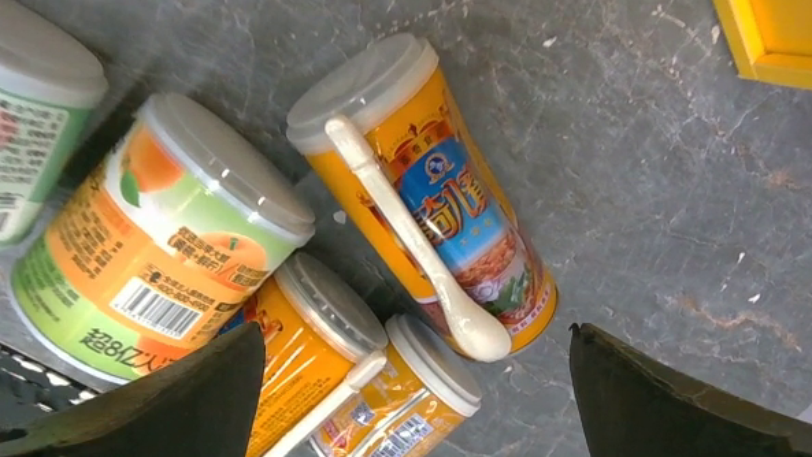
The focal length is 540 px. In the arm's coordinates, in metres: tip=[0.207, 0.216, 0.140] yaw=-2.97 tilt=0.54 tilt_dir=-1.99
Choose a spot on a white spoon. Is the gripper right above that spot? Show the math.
White spoon: pixel (484, 340)
Spot straight below the gripper: (331, 204)
Gap right in the picture ~ 0.054 m
Gap up in the picture ~ -0.048 m
Picture right, in the arm's axes = (cos(yaw), sin(yaw)) = (cos(-2.97), sin(-2.97)) = (-0.985, -0.171)
Picture up, in the arm's axes = (-sin(yaw), cos(yaw)) = (0.171, -0.985)
Move = gap right * picture right + gap up * picture up = 0.054 * (-0.985, -0.171) + (-0.048) * (0.171, -0.985) = (-0.061, 0.038) m
Target = tip + move = (0.207, 0.216) + (-0.061, 0.038) = (0.146, 0.254) m
Distance to move = sqrt((-0.061)**2 + 0.038**2) = 0.072 m
Lined up (within 0.02 m)? 0.072 >= 0.02, so no
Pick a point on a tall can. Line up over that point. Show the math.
Tall can: pixel (392, 93)
Spot straight below the gripper: (331, 204)
Gap right in the picture ~ 0.014 m
Gap up in the picture ~ 0.058 m
Picture right, in the arm's axes = (cos(yaw), sin(yaw)) = (cos(-2.97), sin(-2.97)) = (-0.985, -0.171)
Picture up, in the arm's axes = (-sin(yaw), cos(yaw)) = (0.171, -0.985)
Move = gap right * picture right + gap up * picture up = 0.014 * (-0.985, -0.171) + 0.058 * (0.171, -0.985) = (-0.004, -0.060) m
Target = tip + move = (0.207, 0.216) + (-0.004, -0.060) = (0.203, 0.156) m
Distance to move = sqrt((-0.004)**2 + (-0.060)**2) = 0.060 m
Already lined up (within 0.02 m)? 0.060 >= 0.02, so no
